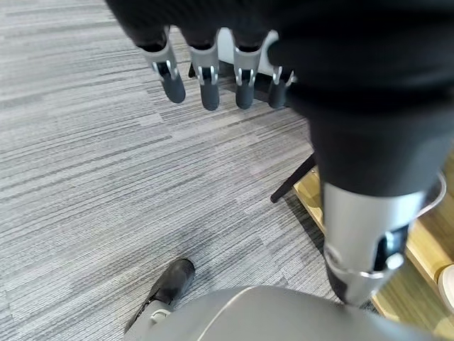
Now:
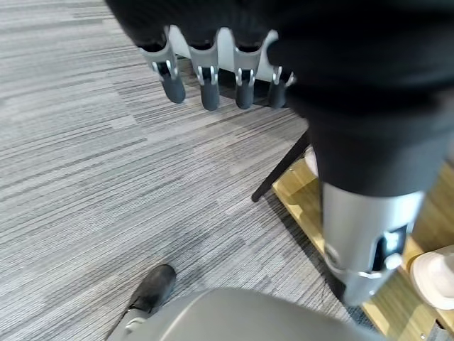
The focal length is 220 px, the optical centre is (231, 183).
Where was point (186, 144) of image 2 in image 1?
[208, 143]
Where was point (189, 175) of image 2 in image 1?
[210, 173]
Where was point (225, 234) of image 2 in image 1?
[243, 233]
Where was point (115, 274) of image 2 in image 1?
[138, 265]
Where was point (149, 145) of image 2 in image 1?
[173, 142]
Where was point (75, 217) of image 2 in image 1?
[103, 209]
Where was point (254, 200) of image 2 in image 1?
[273, 201]
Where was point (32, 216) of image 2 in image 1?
[63, 205]
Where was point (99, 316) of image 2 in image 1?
[121, 305]
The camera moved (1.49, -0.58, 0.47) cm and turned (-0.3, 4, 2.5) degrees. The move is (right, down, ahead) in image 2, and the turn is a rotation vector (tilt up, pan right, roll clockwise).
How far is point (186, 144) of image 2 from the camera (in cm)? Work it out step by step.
Match in image 1: (208, 143)
Lens distortion: small
Corrected for the turn = (208, 143) rotated by (0.3, -4, -2.5) degrees = (191, 143)
Parallax in x = 191 - 186 = 5 px, too small to triangulate
Depth by eye: about 72.9 cm
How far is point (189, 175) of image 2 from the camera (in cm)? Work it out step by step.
Match in image 1: (210, 173)
Lens distortion: small
Corrected for the turn = (210, 173) rotated by (0.3, -4, -2.5) degrees = (194, 173)
Parallax in x = 194 - 189 = 5 px, too small to triangulate
Depth by eye: about 68.3 cm
